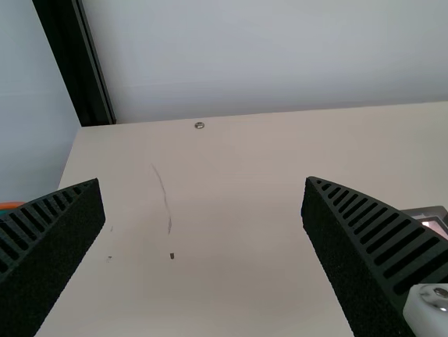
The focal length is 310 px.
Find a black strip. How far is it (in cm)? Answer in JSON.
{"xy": [63, 19], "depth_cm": 34.4}
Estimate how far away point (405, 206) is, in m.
0.333
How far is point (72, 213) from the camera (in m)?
0.106
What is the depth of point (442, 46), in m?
0.467
